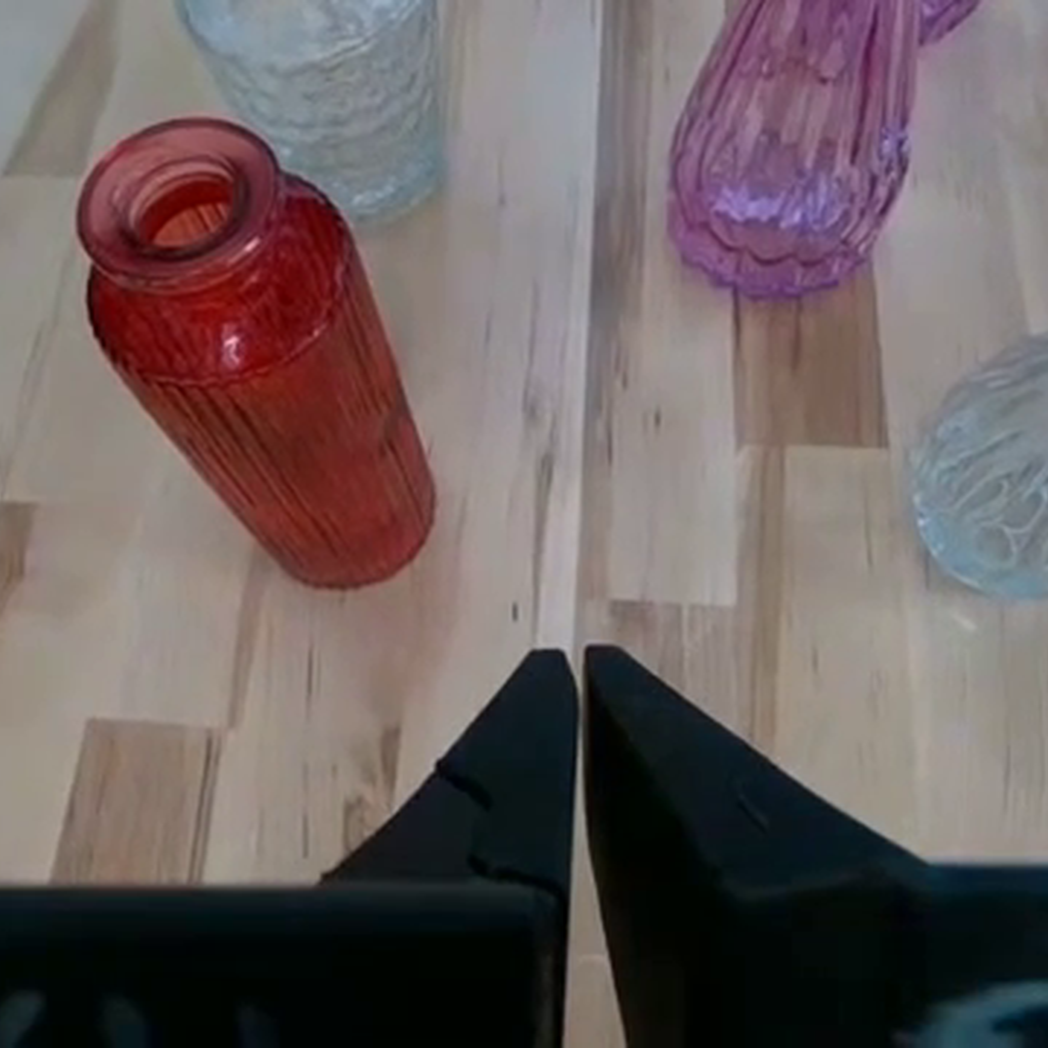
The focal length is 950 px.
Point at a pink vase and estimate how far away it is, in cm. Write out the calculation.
Location: (793, 149)
Edges: (677, 133), (906, 155)
Apparent size = √((906 − 677)² + (155 − 133)²) = 230 px
Real size ≈ 6.5 cm
Distance = focal length × real size ÷ apparent size = 950 × 6.5 ÷ 230 = 26.8 cm
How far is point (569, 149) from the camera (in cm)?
32.2
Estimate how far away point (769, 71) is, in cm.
24.2
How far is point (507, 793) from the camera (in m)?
0.070
